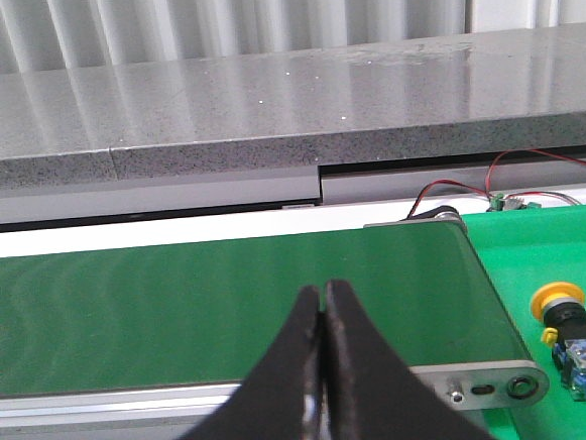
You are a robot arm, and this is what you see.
> how far sideways is the green conveyor belt from the tool tip
Left 0.062 m.
> How far left or right, up or down, and forward or back must the fingertips move to reach the button?
Right 0.160 m, down 0.132 m, forward 0.170 m.
> After a 0.075 m push forward along its pointing axis, is the end effector still shy of the green conveyor belt? Reply YES or NO.
YES.
